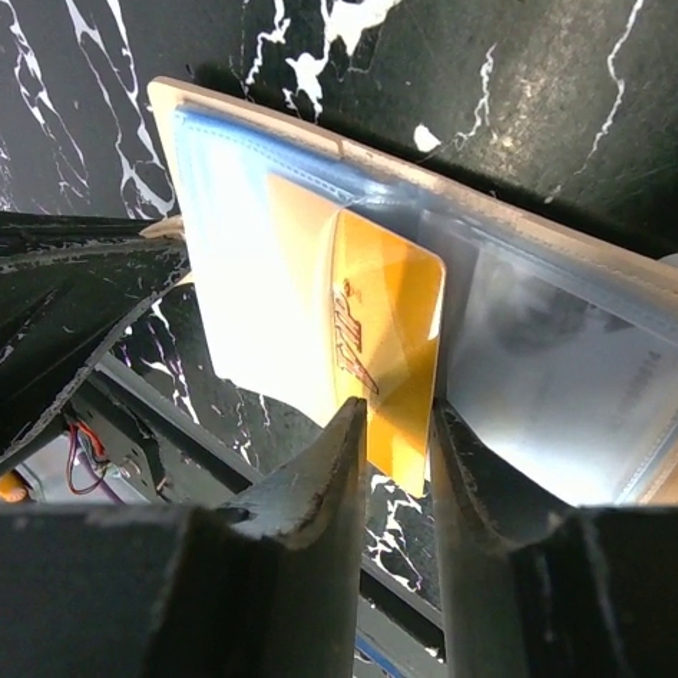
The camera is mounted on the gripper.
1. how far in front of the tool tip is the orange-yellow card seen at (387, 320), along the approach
0.8 centimetres
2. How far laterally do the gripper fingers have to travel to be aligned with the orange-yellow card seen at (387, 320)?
0.3 centimetres left
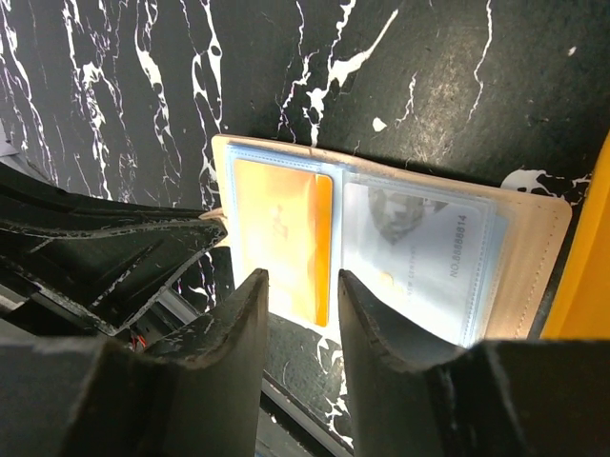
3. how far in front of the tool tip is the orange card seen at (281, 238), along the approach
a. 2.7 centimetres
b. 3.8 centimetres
b
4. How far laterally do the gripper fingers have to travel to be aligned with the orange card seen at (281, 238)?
1.2 centimetres left
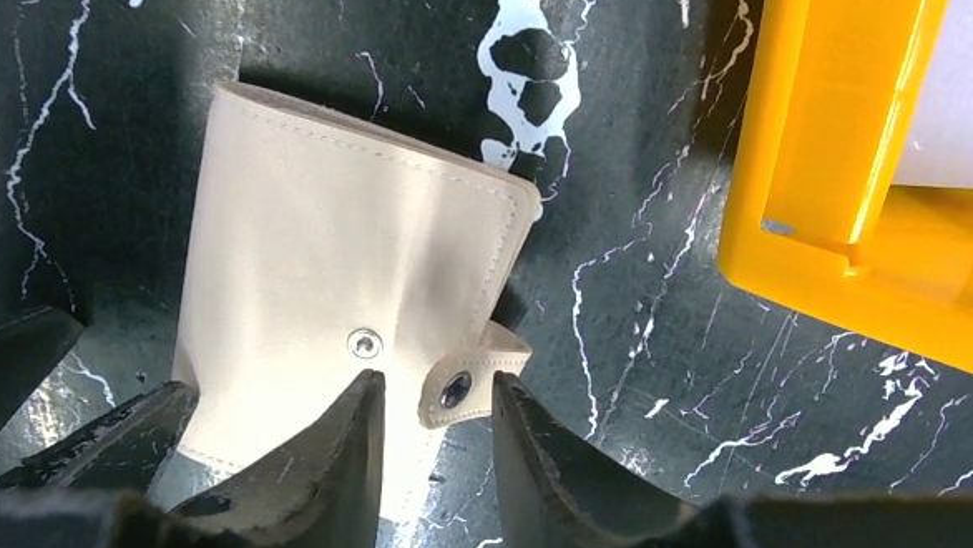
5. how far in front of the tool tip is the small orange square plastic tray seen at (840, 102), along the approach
2.1 centimetres
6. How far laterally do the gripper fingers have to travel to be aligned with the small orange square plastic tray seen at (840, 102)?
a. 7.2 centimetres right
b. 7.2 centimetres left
a
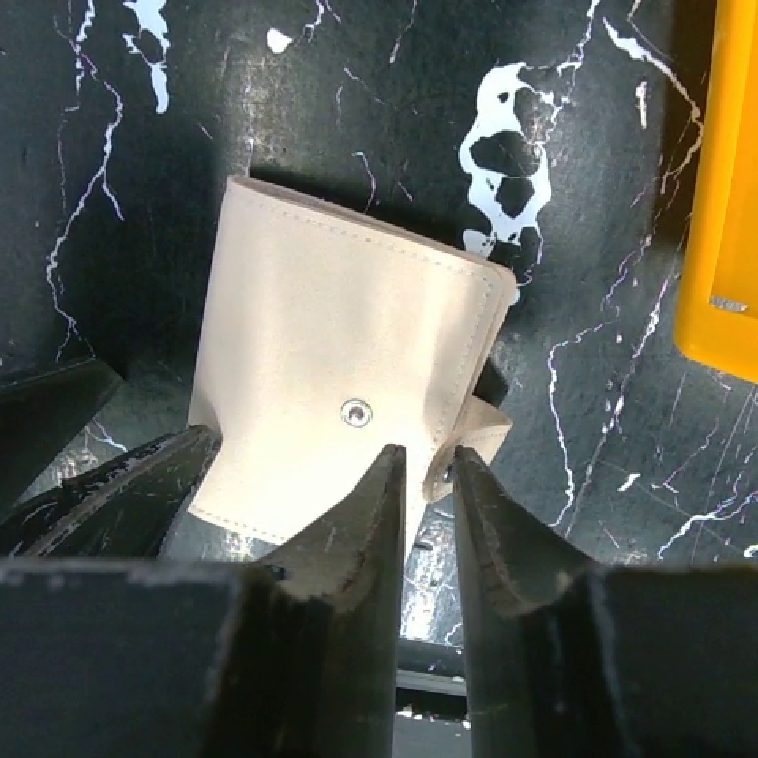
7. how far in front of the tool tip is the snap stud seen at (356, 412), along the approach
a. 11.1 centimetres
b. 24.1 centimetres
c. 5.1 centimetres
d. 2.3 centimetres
d
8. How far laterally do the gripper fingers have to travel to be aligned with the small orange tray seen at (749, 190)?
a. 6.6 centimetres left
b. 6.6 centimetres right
b
